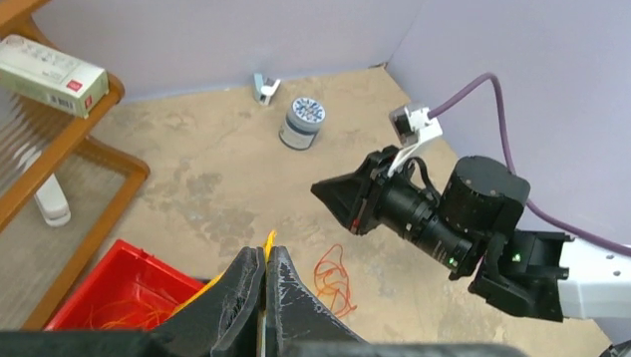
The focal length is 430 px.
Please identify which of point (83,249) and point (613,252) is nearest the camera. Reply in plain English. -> Of point (83,249) and point (613,252), the one in front from the camera's view is point (613,252).
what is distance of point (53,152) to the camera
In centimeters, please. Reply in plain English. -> From where the picture was taken, point (53,152) is about 42.0 cm away.
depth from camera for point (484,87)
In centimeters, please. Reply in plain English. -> Point (484,87) lies at roughly 87.2 cm from the camera.
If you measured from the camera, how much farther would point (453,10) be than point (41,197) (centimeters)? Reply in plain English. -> Compared with point (41,197), point (453,10) is farther from the lens by 40.2 cm.
